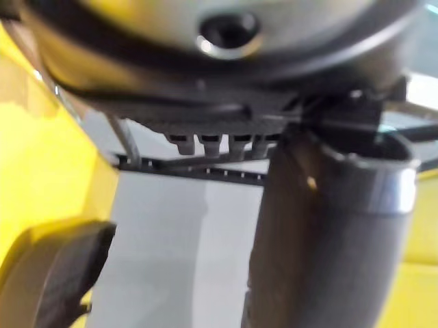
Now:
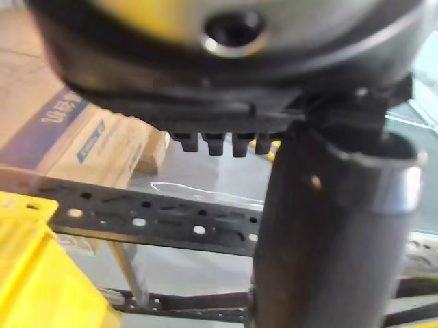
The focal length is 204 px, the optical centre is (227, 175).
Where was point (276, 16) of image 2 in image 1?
moved
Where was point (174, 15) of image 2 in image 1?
moved
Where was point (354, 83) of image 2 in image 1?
on the gripper
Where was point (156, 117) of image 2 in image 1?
on the gripper
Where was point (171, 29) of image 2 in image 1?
moved
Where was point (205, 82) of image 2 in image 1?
moved
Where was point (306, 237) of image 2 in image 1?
on the gripper
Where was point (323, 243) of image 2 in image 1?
on the gripper
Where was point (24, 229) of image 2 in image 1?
out of view
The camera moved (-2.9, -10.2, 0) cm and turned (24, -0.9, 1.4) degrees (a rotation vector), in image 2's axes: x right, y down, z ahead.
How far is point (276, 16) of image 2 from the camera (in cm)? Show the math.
Match in image 1: it moved, so can't triangulate
Estimated depth: about 3.9 cm
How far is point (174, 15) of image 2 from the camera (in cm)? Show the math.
Match in image 1: it moved, so can't triangulate
Estimated depth: about 4.0 cm
